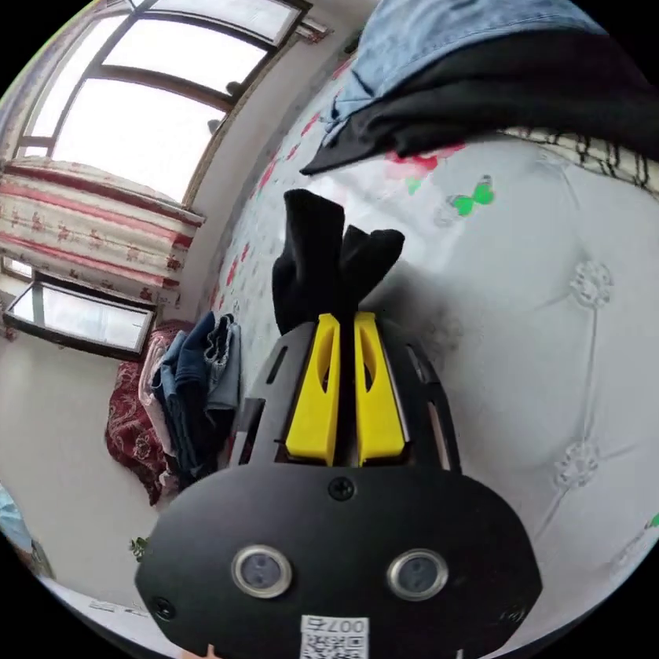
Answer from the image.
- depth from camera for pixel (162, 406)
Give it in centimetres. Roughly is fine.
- 41 cm
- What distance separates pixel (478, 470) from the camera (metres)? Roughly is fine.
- 0.11 m
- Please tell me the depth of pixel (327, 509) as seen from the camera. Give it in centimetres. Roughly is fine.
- 4 cm
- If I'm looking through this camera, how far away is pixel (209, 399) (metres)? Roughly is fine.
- 0.47 m
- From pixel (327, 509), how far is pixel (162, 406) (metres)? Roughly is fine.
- 0.55 m
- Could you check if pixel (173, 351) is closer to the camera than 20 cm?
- no
